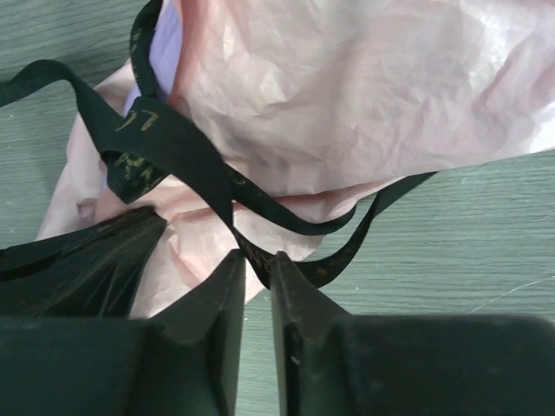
Input: Which lies at the greater depth: the point at column 227, row 325 or the point at column 213, row 389?
Output: The point at column 227, row 325.
Input: Which lies at the greater depth: the point at column 310, row 226 or the point at column 57, row 311?
Output: The point at column 310, row 226.
Input: Which lies at the greater depth: the point at column 171, row 22 or the point at column 456, row 259?
Output: The point at column 456, row 259.
Input: Tell me the distance from the camera to the point at column 403, row 133.
Output: 0.163 m.
Input: How far is the point at column 227, row 325 to the point at column 171, row 22?
Output: 0.142 m.
